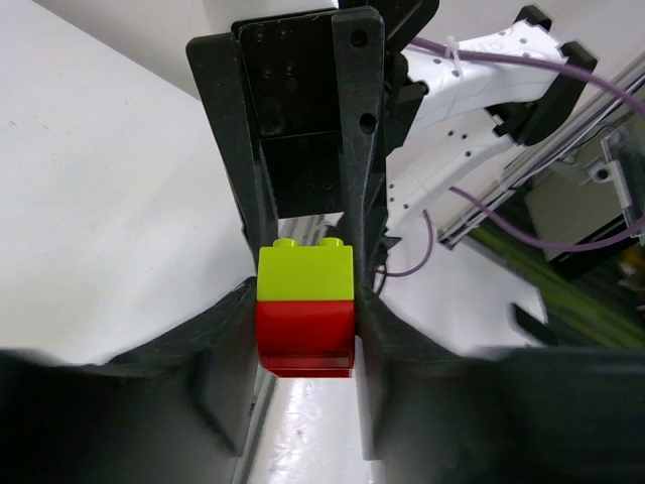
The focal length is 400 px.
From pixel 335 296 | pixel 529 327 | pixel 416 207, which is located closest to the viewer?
pixel 335 296

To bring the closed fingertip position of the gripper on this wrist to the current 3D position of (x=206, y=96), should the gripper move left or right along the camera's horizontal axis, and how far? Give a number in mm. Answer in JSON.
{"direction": "left", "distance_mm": 44}

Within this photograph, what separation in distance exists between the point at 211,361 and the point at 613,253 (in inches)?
150.35

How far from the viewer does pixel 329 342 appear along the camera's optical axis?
0.13 metres

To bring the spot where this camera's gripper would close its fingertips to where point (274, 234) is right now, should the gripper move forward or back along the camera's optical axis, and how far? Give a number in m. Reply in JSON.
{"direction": "forward", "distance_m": 0.037}

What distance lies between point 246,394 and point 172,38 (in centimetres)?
81.8

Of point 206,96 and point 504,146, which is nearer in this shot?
point 206,96

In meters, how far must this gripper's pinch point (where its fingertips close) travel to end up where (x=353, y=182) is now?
0.05

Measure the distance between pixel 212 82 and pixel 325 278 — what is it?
10.0 cm

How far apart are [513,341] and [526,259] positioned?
2.57 meters

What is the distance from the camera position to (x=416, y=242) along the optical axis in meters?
0.86

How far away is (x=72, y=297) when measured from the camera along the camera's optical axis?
0.44m

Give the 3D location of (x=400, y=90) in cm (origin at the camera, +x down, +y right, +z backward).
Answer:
(-12.3, 6.2, -31.3)

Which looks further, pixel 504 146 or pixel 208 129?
pixel 208 129

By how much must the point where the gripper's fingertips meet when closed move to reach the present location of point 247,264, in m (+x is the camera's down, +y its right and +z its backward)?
(0.012, -0.106, -0.441)

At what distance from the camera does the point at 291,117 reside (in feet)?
0.63

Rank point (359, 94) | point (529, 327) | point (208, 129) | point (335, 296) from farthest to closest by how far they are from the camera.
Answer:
point (529, 327) → point (208, 129) → point (359, 94) → point (335, 296)

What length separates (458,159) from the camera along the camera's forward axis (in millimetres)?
487

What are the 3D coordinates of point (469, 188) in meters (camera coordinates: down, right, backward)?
(-0.123, 0.313, -0.842)

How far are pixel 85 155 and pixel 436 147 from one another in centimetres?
49.1

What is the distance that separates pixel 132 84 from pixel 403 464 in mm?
806

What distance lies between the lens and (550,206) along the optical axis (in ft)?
11.84

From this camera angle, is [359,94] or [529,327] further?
[529,327]

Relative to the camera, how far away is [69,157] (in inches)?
21.53

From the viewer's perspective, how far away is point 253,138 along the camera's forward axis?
0.18 metres

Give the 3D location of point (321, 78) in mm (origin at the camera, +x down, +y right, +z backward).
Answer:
(-77, 0, -180)

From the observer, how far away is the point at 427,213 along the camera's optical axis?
0.89 m
